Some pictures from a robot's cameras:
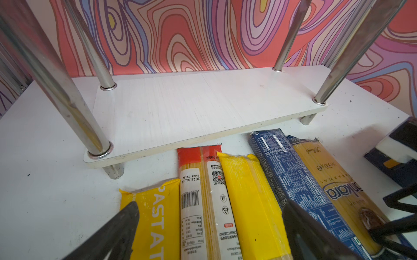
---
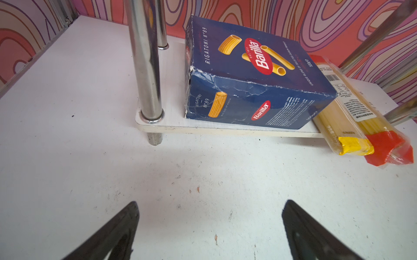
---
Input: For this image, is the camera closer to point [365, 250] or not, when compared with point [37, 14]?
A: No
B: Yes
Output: B
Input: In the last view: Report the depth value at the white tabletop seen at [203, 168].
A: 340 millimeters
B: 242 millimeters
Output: B
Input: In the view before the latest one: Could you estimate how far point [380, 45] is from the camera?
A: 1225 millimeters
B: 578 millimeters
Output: B
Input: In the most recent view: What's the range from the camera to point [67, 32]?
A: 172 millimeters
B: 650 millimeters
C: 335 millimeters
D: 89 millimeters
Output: C
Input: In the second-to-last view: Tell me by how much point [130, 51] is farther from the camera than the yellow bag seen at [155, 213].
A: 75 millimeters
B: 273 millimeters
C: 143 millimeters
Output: B
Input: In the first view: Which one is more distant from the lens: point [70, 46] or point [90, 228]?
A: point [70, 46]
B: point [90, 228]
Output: A
